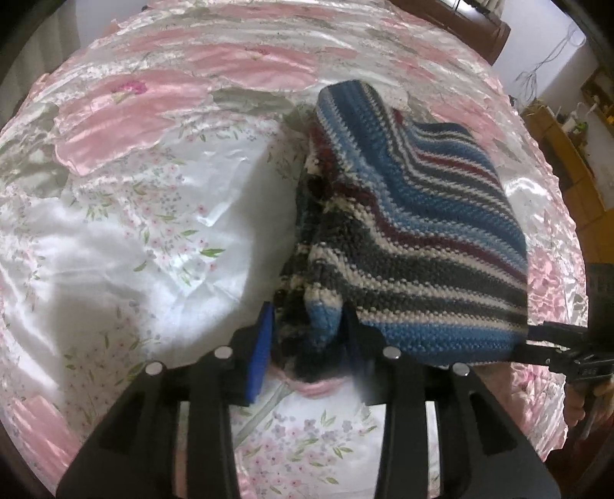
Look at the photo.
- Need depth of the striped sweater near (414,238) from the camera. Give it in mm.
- Approximately 143mm.
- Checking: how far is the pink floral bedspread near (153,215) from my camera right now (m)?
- The camera is 0.138m from the pink floral bedspread near (153,215).
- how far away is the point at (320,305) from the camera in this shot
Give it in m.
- Its depth is about 0.099m.
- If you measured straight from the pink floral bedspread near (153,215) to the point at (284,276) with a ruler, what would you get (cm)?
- Best guess: 10.2cm.
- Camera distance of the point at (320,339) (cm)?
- 9.9cm.
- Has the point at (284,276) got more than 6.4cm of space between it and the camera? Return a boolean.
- true
